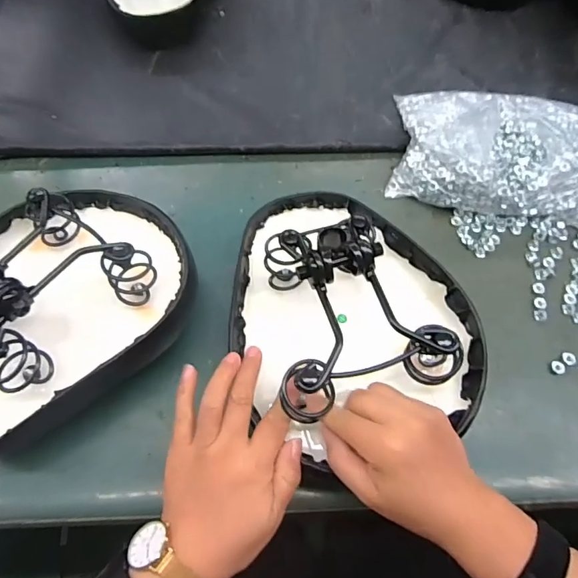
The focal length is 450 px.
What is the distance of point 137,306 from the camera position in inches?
17.25

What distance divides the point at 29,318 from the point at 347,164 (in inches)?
16.34

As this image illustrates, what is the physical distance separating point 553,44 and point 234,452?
2.494ft

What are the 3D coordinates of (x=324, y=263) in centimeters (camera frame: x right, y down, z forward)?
(2.8, -2.1, 36.3)

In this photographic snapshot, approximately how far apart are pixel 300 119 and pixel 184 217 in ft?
0.699

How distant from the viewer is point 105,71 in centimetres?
62.8

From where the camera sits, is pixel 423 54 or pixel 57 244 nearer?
pixel 57 244

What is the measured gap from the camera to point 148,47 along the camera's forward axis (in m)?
0.648

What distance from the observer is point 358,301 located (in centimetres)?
43.7

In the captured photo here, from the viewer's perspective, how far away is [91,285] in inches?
16.88

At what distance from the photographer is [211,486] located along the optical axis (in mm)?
329

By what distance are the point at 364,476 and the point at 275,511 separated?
2.73 inches

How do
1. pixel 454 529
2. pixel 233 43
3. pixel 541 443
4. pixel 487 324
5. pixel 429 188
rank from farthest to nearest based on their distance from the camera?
pixel 233 43 > pixel 429 188 > pixel 487 324 > pixel 541 443 > pixel 454 529

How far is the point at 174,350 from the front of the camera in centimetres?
46.8

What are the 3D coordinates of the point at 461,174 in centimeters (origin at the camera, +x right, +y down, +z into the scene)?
(20.0, -13.3, 52.5)

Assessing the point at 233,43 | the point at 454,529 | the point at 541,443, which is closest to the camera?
the point at 454,529

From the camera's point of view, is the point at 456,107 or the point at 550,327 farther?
the point at 456,107

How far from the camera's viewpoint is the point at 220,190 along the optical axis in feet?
1.863

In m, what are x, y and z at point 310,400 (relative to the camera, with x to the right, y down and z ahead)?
(0.017, 0.093, 0.382)

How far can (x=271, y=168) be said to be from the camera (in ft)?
1.919

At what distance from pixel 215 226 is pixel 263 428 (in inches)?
10.70

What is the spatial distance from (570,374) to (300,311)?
0.278 metres

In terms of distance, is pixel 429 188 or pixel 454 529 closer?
pixel 454 529
